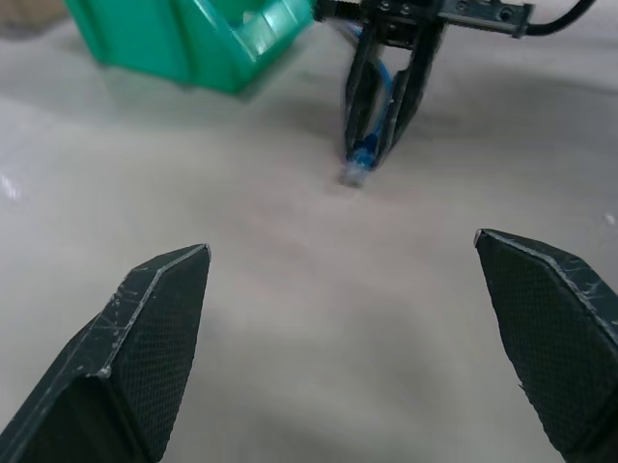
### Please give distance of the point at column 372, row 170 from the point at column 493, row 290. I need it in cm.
11.8 centimetres

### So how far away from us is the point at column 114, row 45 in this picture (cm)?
28.8 centimetres

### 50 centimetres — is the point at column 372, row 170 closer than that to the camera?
yes

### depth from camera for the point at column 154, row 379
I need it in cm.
6.6 centimetres

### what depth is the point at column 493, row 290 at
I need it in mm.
93 millimetres

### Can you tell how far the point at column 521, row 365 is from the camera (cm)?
8.0 centimetres

